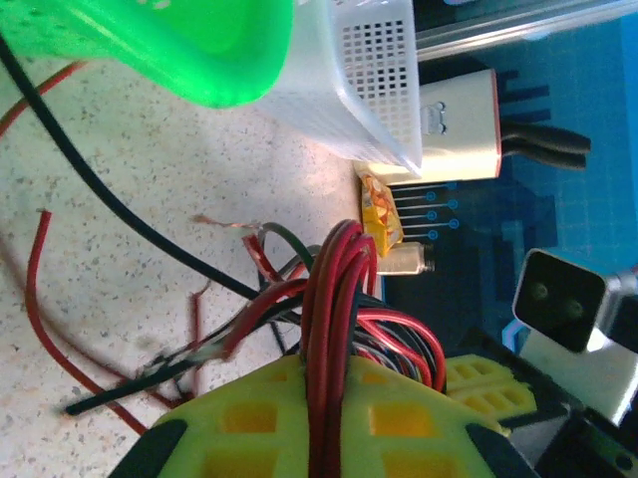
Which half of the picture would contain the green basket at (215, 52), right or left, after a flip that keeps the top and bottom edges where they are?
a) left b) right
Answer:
b
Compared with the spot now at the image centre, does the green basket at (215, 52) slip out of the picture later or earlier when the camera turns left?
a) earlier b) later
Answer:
b
